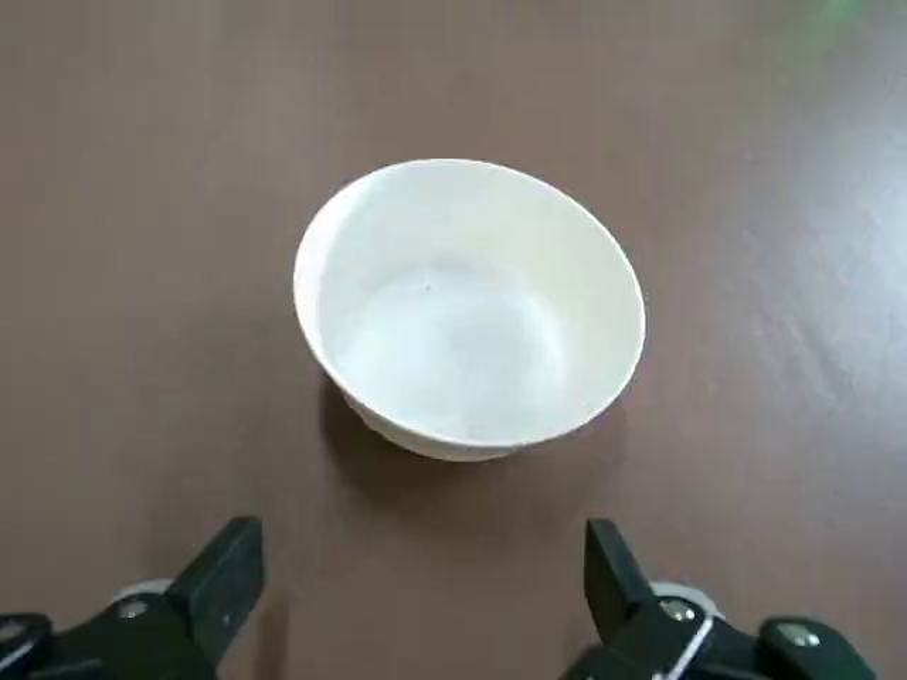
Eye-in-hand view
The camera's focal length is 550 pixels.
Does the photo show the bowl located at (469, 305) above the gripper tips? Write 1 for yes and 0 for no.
1
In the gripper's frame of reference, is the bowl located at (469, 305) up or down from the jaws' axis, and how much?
up 2.3 inches
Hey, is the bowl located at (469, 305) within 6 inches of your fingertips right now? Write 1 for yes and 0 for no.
1
